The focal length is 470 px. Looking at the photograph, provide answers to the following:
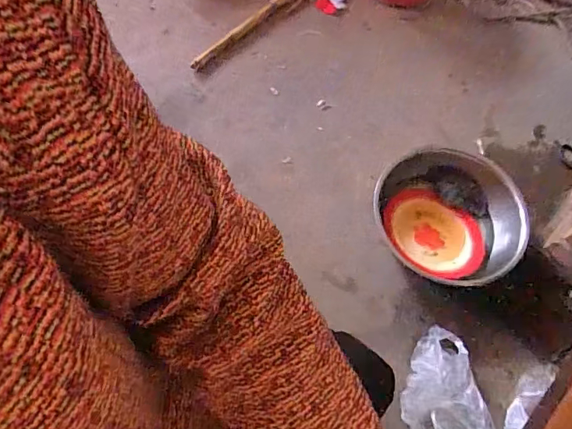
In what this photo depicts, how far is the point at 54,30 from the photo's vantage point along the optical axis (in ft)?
0.536

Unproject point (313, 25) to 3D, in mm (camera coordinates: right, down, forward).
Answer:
(74, -521, 1296)

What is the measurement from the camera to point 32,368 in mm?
148

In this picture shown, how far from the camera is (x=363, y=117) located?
1.200 m

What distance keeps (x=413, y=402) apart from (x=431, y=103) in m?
0.735

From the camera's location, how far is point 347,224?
108.3 centimetres

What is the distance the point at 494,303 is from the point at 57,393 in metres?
0.976

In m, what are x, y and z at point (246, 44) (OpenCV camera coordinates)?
(-0.107, -0.454, 1.246)

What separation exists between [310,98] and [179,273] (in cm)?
99.2

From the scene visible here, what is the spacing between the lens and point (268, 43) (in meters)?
1.248

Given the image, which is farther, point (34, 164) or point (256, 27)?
point (256, 27)

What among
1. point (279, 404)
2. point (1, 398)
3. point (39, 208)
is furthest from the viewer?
point (279, 404)

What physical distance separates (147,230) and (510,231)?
3.137 ft

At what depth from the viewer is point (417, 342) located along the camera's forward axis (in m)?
1.010

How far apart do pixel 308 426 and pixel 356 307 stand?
2.486ft

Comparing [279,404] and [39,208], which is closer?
[39,208]

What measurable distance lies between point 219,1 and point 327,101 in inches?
16.61

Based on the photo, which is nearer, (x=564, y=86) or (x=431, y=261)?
(x=431, y=261)

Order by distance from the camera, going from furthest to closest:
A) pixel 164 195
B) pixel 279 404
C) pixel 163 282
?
pixel 279 404 → pixel 163 282 → pixel 164 195

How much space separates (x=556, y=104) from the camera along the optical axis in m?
1.249

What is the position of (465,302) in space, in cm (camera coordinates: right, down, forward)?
(37.7, 18.5, 100.8)

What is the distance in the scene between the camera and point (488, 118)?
1248mm

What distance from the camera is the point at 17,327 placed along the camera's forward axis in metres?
0.144
